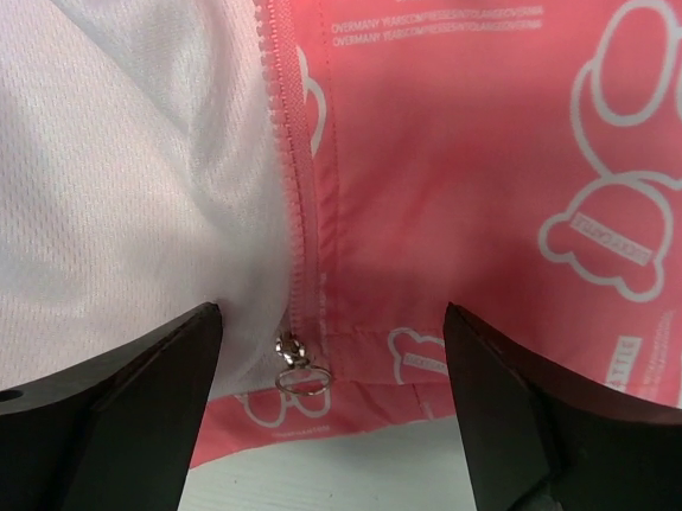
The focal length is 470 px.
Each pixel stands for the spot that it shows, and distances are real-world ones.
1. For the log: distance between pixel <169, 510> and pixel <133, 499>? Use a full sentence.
The real-world distance between pixel <169, 510> and pixel <133, 499> is approximately 2.2 centimetres.
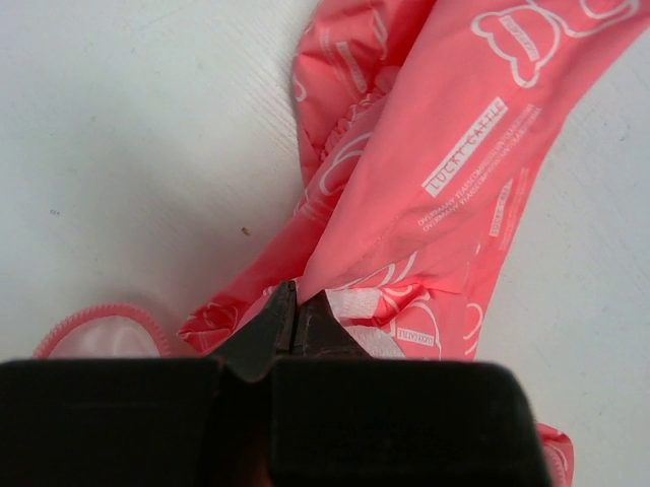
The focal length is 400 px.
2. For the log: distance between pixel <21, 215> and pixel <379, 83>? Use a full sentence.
The real-world distance between pixel <21, 215> and pixel <379, 83> is approximately 23.7 centimetres.
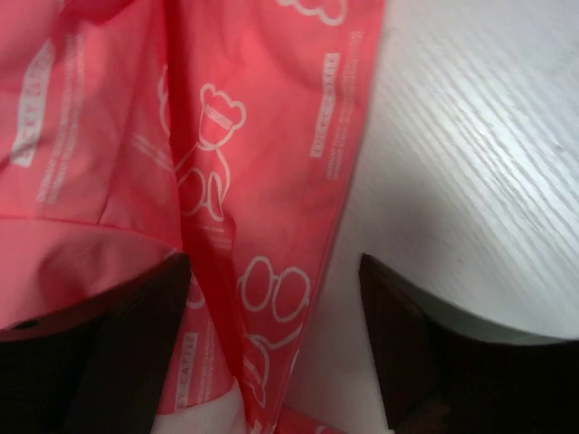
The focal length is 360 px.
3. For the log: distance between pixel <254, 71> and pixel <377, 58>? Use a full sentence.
The real-world distance between pixel <254, 71> and pixel <377, 58> is approximately 5.2 centimetres.
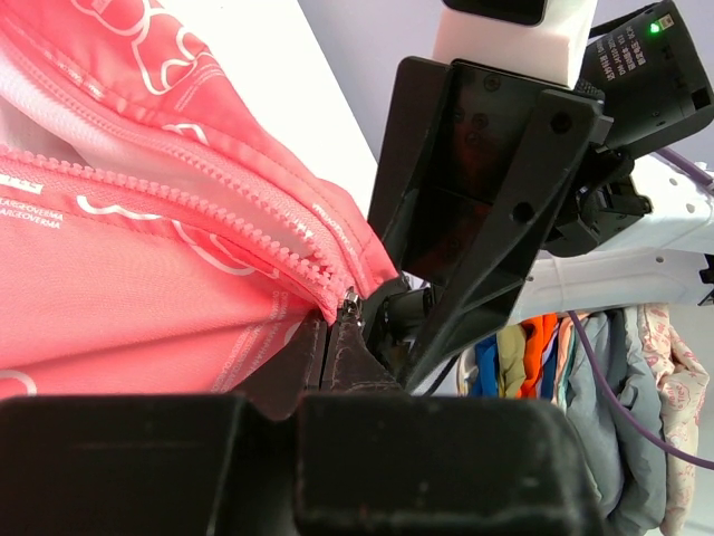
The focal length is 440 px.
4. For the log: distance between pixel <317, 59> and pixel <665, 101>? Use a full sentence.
The real-world distance between pixel <317, 59> and pixel <665, 101> is approximately 48.3 centimetres.
